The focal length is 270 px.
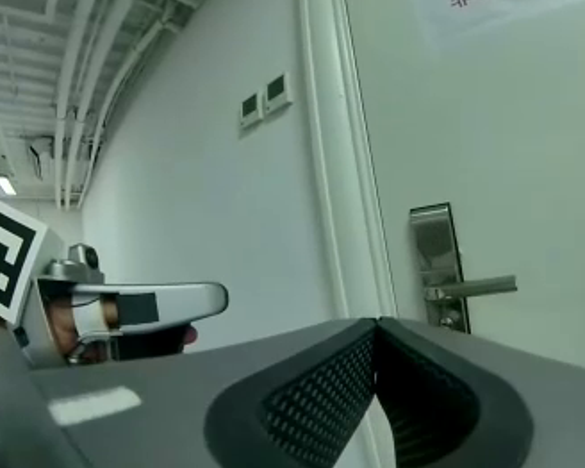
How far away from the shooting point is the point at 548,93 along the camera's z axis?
22.5 cm

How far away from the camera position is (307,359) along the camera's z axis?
0.084 metres

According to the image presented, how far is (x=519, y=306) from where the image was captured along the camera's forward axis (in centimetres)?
30.3

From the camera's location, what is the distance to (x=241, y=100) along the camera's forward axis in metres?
0.737

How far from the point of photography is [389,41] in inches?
15.58

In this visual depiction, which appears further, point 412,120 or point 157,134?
point 157,134

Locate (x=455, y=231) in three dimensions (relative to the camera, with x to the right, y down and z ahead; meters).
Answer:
(0.247, 0.002, 0.364)

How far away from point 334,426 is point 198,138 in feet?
3.310

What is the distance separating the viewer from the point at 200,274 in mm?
1016

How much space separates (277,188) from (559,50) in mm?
618

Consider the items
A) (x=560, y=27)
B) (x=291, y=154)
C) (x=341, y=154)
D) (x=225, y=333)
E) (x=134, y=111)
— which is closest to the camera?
(x=560, y=27)

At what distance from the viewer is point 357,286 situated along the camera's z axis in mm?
496

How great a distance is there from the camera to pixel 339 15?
1.521ft

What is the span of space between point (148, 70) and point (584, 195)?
206.3 centimetres

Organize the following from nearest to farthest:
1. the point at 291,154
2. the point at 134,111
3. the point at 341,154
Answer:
the point at 341,154 < the point at 291,154 < the point at 134,111

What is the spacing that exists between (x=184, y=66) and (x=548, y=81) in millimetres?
1289

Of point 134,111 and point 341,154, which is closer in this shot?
point 341,154

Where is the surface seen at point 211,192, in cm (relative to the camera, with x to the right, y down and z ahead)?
(-26.5, -13.0, 89.4)

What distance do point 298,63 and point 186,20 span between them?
98.5 cm

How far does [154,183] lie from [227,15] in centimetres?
86.1

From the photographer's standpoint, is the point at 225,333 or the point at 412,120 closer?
the point at 412,120

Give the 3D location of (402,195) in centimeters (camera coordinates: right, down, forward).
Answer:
(18.2, -6.2, 42.4)

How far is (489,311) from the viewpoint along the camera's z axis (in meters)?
0.339
